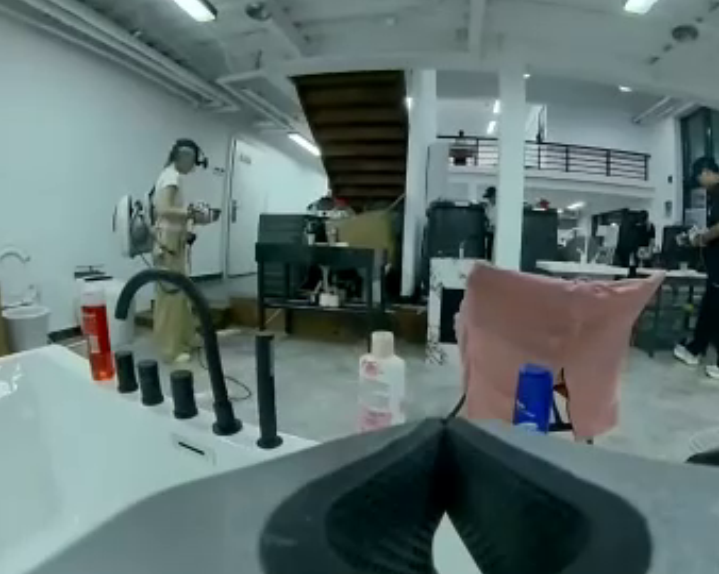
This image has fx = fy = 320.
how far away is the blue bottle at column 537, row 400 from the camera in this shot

The blue bottle at column 537, row 400 sits about 14.6 inches away.

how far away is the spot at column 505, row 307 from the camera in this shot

The spot at column 505, row 307 sits about 32.6 inches away.

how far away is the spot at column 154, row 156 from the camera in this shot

The spot at column 154, row 156 sits about 129.8 inches away.

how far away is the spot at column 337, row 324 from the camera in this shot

The spot at column 337, row 324 sits about 122.9 inches away.

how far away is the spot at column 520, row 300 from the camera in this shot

The spot at column 520, row 300 sits about 31.2 inches away.

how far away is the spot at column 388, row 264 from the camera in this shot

The spot at column 388, row 264 sits about 119.5 inches away.

